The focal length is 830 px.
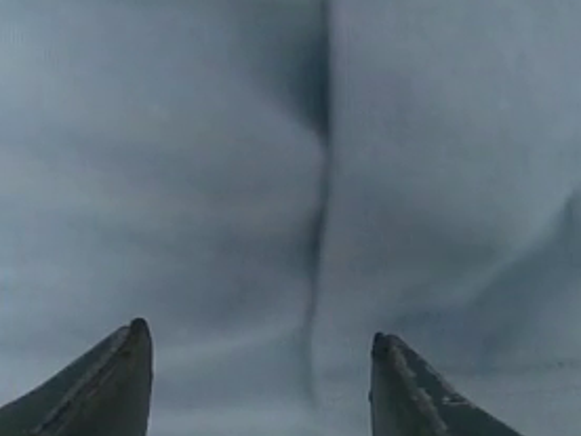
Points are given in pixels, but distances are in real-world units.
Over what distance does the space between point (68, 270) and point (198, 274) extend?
1.18 inches

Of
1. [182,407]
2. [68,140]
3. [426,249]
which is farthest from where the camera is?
[182,407]

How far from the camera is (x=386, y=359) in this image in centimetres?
12.7

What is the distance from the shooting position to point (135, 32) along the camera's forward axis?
0.160 meters

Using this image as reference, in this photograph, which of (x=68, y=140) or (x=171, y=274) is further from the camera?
(x=171, y=274)

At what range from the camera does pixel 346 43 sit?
0.542 feet

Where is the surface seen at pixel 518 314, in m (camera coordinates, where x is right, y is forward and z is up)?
(0.053, 0.189, -0.022)

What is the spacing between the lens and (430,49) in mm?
168

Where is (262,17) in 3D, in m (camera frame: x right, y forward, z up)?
(-0.006, 0.163, 0.039)

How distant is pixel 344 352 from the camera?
0.677 feet

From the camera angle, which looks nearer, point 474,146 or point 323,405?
point 474,146

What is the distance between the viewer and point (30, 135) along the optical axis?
169 millimetres

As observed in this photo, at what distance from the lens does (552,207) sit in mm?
189

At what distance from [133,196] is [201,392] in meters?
0.060

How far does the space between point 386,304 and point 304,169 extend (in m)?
0.041

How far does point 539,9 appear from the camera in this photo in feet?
0.559

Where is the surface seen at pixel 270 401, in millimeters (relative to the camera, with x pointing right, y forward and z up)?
(-5, 217, -49)

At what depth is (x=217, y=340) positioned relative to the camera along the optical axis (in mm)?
205

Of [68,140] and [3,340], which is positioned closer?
[68,140]

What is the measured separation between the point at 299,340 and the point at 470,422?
11.0 cm

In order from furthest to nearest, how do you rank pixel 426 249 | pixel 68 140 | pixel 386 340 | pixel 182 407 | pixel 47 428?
pixel 182 407 → pixel 426 249 → pixel 68 140 → pixel 386 340 → pixel 47 428

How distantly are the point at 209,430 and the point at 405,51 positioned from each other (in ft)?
0.371

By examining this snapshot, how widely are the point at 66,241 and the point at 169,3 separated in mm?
59
